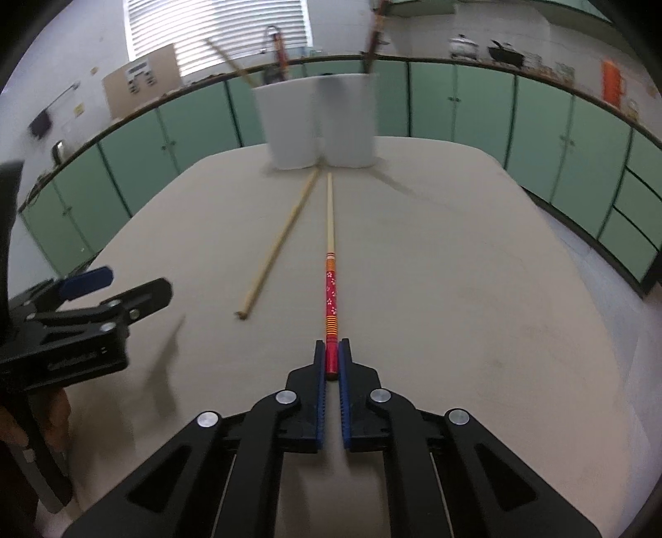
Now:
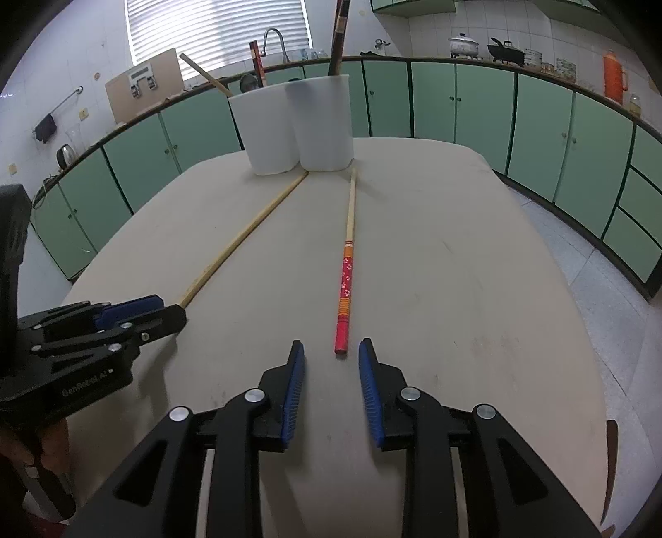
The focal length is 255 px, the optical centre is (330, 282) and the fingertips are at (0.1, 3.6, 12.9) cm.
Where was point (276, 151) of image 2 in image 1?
[299, 145]
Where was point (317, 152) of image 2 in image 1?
[343, 149]
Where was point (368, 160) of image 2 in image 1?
[392, 159]
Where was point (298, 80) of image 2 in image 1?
[329, 75]
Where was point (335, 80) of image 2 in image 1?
[367, 78]
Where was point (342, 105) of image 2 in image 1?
[371, 104]
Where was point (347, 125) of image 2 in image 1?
[373, 123]
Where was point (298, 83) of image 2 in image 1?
[330, 78]
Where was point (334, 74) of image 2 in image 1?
[367, 72]
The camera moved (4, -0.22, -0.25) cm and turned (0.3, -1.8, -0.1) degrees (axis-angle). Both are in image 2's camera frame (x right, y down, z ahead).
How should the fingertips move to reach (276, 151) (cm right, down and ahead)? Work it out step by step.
Match in image 1: (299, 145)
Lens distortion: too large to triangulate
Estimated depth ≈ 28.8 cm
Right of the camera ≈ -6.9 cm
Down from the camera ≈ -16.7 cm
From the fingertips = (right, down, depth) - fingertips = (-6.9, -16.7, 28.8) - (0.1, 3.6, 12.9) = (-7.0, -20.3, 15.9) cm
If I closed now, would that point be between the fingertips? no
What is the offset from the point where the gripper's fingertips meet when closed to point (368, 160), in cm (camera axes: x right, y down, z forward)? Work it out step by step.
Match in image 1: (392, 159)
Lens distortion: too large to triangulate
Estimated depth ≈ 30.4 cm
Right of the camera ≈ 5.0 cm
Down from the camera ≈ -16.0 cm
From the fingertips = (right, down, depth) - fingertips = (5.0, -16.0, 30.4) - (0.1, 3.6, 12.9) = (4.9, -19.6, 17.5) cm
If I closed now, would that point be between the fingertips? no
